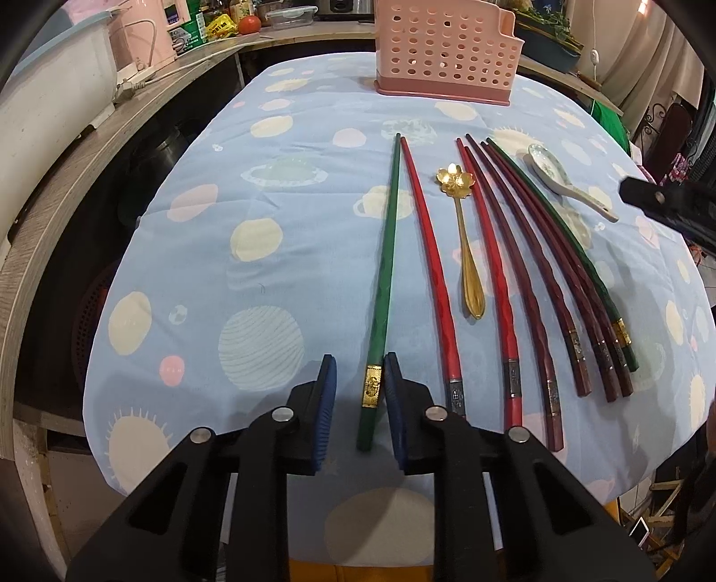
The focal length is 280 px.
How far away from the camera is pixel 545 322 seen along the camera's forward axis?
0.133m

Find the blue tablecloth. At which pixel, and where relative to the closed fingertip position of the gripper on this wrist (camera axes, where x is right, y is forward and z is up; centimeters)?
[268, 250], offset (-5.4, 2.9, 5.9)

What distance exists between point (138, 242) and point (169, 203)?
0.044 metres

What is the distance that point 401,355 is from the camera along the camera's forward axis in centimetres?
12.9

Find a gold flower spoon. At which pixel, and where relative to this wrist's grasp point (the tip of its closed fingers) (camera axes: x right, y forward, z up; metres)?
(465, 237), offset (0.067, 0.031, 0.068)

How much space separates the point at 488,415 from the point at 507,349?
35 millimetres

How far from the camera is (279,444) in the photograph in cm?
6.4

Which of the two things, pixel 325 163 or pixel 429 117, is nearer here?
pixel 325 163

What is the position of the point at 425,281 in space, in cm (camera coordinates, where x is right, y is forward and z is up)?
(3.6, 14.8, 0.5)

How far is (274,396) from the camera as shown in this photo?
0.393 ft

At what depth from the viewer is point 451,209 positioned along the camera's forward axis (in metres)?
0.173

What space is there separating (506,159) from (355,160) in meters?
0.137

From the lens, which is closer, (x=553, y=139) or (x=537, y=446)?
(x=537, y=446)

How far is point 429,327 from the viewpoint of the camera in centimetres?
13.5

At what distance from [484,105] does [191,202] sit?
1.120 ft

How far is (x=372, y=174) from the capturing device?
0.190m

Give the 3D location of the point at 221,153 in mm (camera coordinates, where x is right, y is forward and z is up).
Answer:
(-131, 216, 131)

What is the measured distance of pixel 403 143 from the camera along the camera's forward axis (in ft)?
0.682

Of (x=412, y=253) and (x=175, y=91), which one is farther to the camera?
(x=175, y=91)

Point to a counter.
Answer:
[90, 148]
